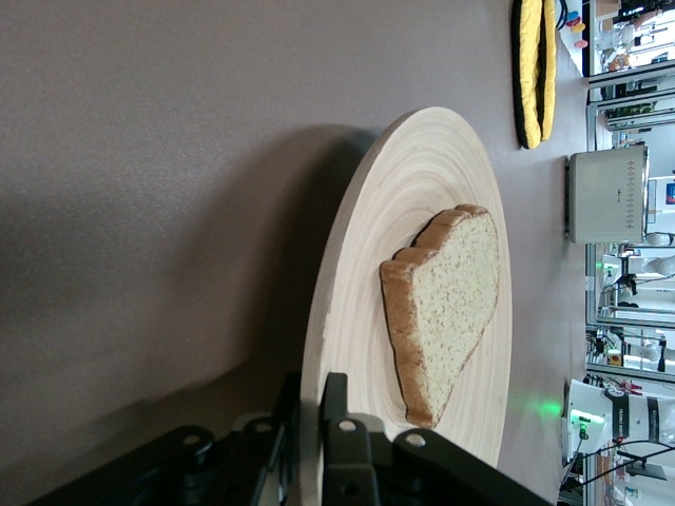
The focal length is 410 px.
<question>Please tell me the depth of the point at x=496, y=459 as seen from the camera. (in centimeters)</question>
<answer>33.1 centimeters.</answer>
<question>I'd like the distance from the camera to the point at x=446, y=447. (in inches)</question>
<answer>4.3 inches.</answer>
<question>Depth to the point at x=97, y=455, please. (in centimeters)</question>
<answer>12.4 centimeters.</answer>
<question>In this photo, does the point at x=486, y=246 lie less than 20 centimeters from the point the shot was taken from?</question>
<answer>No.</answer>
